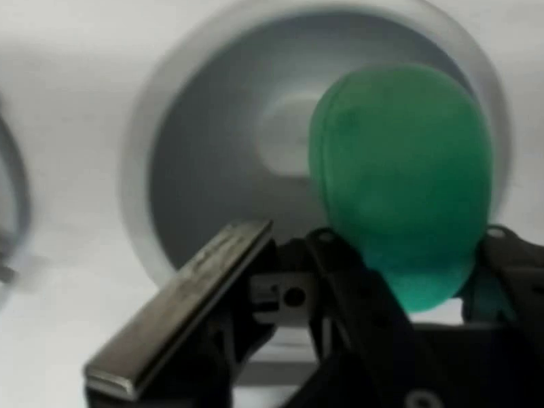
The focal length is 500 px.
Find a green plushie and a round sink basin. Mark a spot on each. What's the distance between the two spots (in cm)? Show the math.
Green plushie: pixel (401, 164), depth ≈ 12.8 cm
Round sink basin: pixel (214, 164), depth ≈ 21.8 cm
Gap across the image ≈ 6.5 cm
Depth gap = 21.8 − 12.8 = 9.0 cm
Distance = √(gap across the image² + depth gap²) = √(6.5² + 9.0²) = 11.1 cm
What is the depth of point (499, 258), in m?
0.130
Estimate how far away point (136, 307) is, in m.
0.234
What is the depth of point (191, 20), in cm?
19.5
